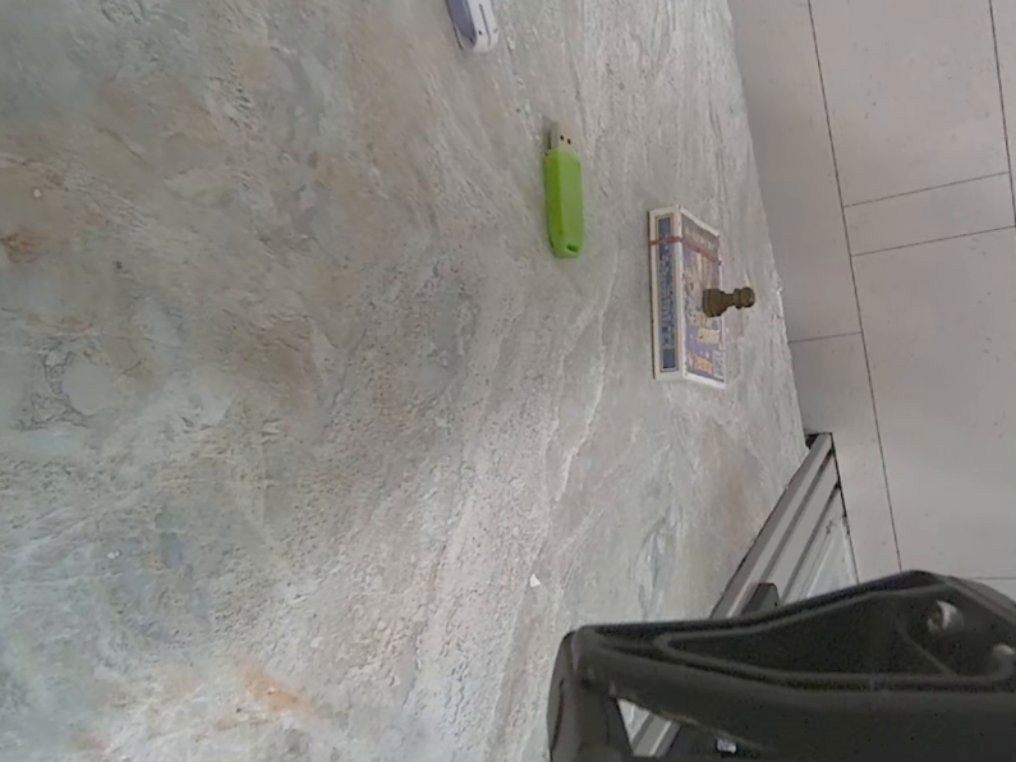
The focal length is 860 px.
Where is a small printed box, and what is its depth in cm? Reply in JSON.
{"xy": [683, 242], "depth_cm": 45.6}
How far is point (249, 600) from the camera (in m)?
0.226
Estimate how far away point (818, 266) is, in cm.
69.6
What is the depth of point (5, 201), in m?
0.181
